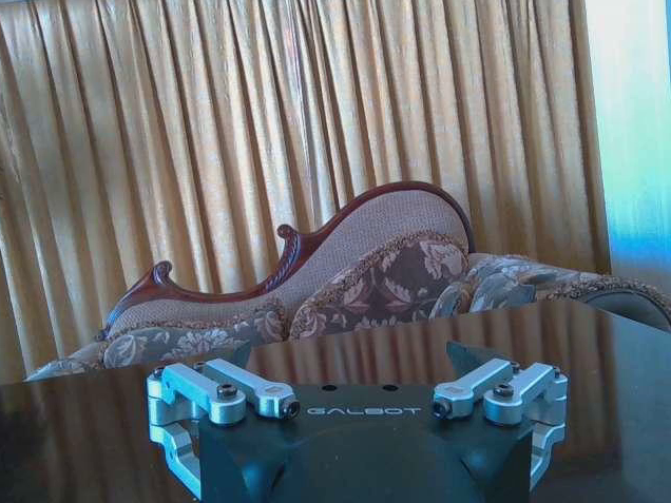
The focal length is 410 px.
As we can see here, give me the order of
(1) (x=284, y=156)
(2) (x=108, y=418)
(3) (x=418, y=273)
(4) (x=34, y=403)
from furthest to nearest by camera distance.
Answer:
(1) (x=284, y=156), (3) (x=418, y=273), (4) (x=34, y=403), (2) (x=108, y=418)

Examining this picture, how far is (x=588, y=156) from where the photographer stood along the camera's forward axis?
2358mm

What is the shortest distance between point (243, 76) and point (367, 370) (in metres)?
2.155

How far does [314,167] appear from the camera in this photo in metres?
2.301

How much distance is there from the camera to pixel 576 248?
242.4cm

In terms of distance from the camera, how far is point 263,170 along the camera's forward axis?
229.7cm

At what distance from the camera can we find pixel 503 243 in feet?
7.926

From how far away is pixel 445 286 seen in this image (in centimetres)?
151.5

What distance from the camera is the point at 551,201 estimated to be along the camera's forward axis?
7.939 ft

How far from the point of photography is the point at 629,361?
412 mm

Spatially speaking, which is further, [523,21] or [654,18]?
[523,21]

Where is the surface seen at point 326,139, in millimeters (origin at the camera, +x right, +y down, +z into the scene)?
(-51, -626, 2310)

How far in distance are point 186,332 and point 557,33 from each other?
251.1cm

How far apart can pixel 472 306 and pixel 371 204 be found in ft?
2.515

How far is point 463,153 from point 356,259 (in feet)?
3.757

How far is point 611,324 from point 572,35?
243.1cm

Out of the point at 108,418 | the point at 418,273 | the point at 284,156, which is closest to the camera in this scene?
the point at 108,418

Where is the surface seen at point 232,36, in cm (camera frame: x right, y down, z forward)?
(-56.1, -117.4, 223.5)

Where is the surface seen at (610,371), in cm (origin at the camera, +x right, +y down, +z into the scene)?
(26.4, 11.6, 39.7)

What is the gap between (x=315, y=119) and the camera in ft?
7.510

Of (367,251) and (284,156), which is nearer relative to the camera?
(367,251)

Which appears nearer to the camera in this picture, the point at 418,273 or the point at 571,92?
the point at 418,273

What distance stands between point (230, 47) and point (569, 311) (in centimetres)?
223.4
